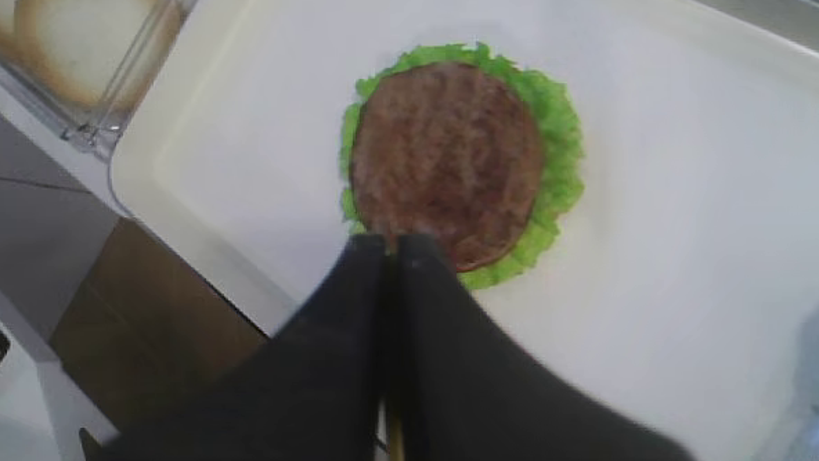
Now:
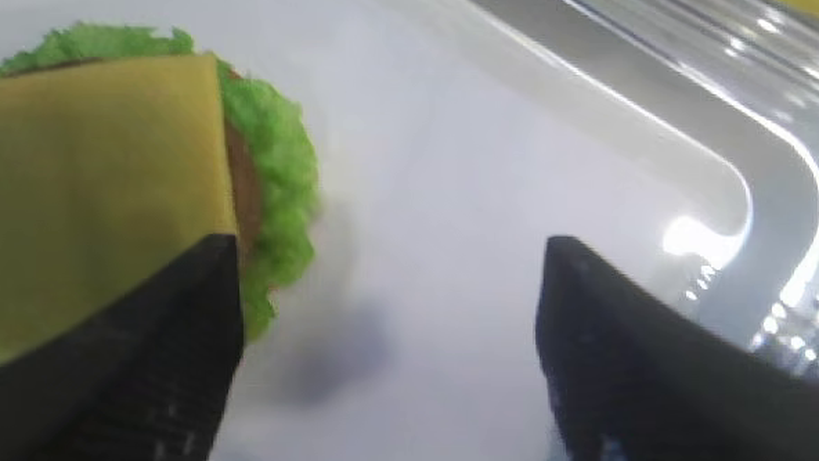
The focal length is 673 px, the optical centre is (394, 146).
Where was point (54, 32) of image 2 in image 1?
[404, 53]
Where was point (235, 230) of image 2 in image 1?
[527, 161]
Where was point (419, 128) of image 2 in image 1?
[657, 98]
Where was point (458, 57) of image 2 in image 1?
[685, 42]
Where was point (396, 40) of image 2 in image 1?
[633, 37]
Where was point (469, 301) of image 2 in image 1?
[710, 224]
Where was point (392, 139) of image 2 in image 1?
[635, 108]
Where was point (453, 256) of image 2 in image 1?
[692, 191]
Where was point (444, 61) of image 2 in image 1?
[673, 47]
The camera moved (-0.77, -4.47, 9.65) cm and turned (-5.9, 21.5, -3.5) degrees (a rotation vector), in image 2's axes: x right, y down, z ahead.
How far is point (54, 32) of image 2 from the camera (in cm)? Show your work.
Same point in image 1: (404, 53)
Lens distortion: small
With the camera's turn undone = (404, 53) rotated by (5.9, -21.5, 3.5) degrees = (146, -36)
Disparity in x = 146 - 54 = 92 px
Pixels from centre = 146 - 394 = -248 px
Depth = (focal length * move right - pixels from centre * move ahead) / disparity = (673 * (-0.77) - (-248) * 9.65) / 92 = (-518.21 - (-2393.2)) / 92 = 1874.99 / 92 = 20.4 cm
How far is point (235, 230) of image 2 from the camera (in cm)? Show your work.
Same point in image 1: (527, 161)
Lens distortion: small
With the camera's turn undone = (527, 161) rotated by (5.9, -21.5, 3.5) degrees = (272, 91)
Disparity in y = 91 - 230 = -139 px
Pixels from centre = 91 - 146 = -55 px
Depth = (focal length * move down - pixels from centre * move ahead) / disparity = (673 * (-4.47) - (-55) * 9.65) / (-139) = (-3008.31 - (-530.75)) / (-139) = -2477.56 / (-139) = 17.8 cm
